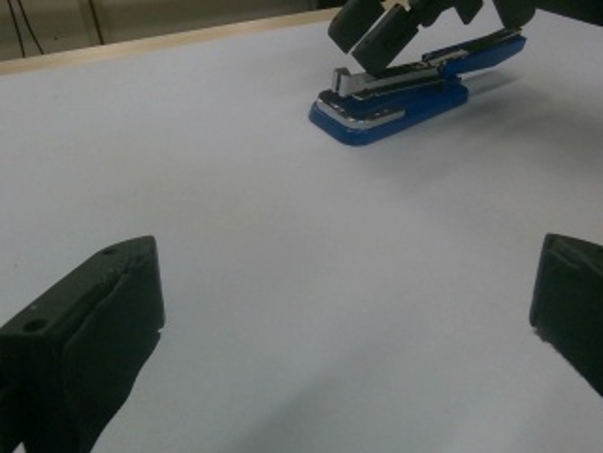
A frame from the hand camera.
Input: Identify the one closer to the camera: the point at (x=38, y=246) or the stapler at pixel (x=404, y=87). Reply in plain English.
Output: Looking at the point at (x=38, y=246) and the stapler at pixel (x=404, y=87), the camera sits closer to the point at (x=38, y=246).
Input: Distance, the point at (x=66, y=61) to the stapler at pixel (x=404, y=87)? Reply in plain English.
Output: The 3D distance between the point at (x=66, y=61) and the stapler at pixel (x=404, y=87) comes to 13.4 in.
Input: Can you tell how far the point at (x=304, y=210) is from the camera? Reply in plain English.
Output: The camera sees the point at (x=304, y=210) at a depth of 9.0 in.
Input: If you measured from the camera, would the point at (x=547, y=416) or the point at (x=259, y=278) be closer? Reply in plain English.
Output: For the point at (x=547, y=416) versus the point at (x=259, y=278), closer to the camera is the point at (x=547, y=416).
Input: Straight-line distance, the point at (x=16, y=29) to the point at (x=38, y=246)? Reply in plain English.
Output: The point at (x=38, y=246) lies at a distance from the point at (x=16, y=29) of about 51.2 in.
